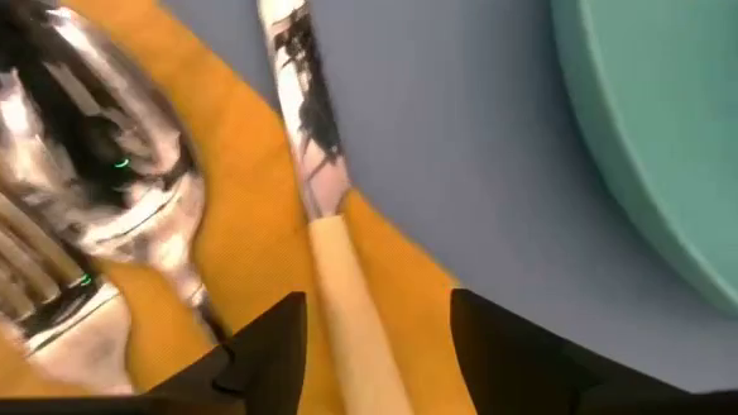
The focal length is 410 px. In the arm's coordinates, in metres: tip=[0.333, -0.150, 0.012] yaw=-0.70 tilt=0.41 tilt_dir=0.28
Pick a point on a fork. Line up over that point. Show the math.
Fork: pixel (5, 253)
Where the gripper would land: (374, 302)
Error right in the image ≈ -0.087 m
Error up in the image ≈ 0.015 m
Image right, in the arm's axes = (cos(yaw), sin(yaw)) = (cos(-0.70), sin(-0.70)) = (0.765, -0.644)
Image up, in the arm's axes = (-sin(yaw), cos(yaw)) = (0.644, 0.765)
Move = error right * image right + error up * image up = -0.087 * (0.765, -0.644) + 0.015 * (0.644, 0.765) = (-0.057, 0.068) m
Target = tip + move = (0.333, -0.150) + (-0.057, 0.068) = (0.276, -0.082) m
Length of the move = sqrt((-0.057)^2 + 0.068^2) = 0.089 m
Lined up already (within 0.02 m)? 0.089 >= 0.02, so no
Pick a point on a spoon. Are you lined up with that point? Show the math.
Spoon: pixel (80, 139)
Where the gripper would land: (374, 302)
Error right in the image ≈ -0.071 m
Error up in the image ≈ 0.041 m
Image right, in the arm's axes = (cos(yaw), sin(yaw)) = (cos(-0.70), sin(-0.70)) = (0.765, -0.644)
Image up, in the arm's axes = (-sin(yaw), cos(yaw)) = (0.644, 0.765)
Move = error right * image right + error up * image up = -0.071 * (0.765, -0.644) + 0.041 * (0.644, 0.765) = (-0.028, 0.077) m
Target = tip + move = (0.333, -0.150) + (-0.028, 0.077) = (0.305, -0.073) m
Length of the move = sqrt((-0.028)^2 + 0.077^2) = 0.082 m
Lined up (within 0.02 m)? 0.082 >= 0.02, so no
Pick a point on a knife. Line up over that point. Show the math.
Knife: pixel (322, 216)
Where the gripper would land: (374, 302)
Error right in the image ≈ -0.013 m
Error up in the image ≈ 0.023 m
Image right, in the arm's axes = (cos(yaw), sin(yaw)) = (cos(-0.70), sin(-0.70)) = (0.765, -0.644)
Image up, in the arm's axes = (-sin(yaw), cos(yaw)) = (0.644, 0.765)
Move = error right * image right + error up * image up = -0.013 * (0.765, -0.644) + 0.023 * (0.644, 0.765) = (0.005, 0.026) m
Target = tip + move = (0.333, -0.150) + (0.005, 0.026) = (0.338, -0.124) m
Length of the move = sqrt(0.005^2 + 0.026^2) = 0.026 m
Lined up already (within 0.02 m)? 0.026 >= 0.02, so no
